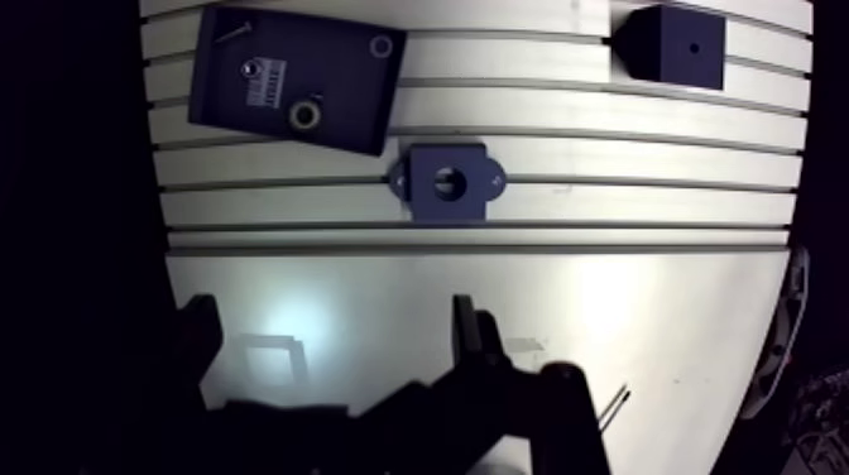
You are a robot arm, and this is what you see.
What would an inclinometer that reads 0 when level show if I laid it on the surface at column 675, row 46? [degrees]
2°
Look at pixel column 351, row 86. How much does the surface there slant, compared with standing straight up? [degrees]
87°
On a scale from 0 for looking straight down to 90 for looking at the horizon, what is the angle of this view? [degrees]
18°
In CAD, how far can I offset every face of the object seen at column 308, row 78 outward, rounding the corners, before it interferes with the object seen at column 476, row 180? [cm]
2.3 cm
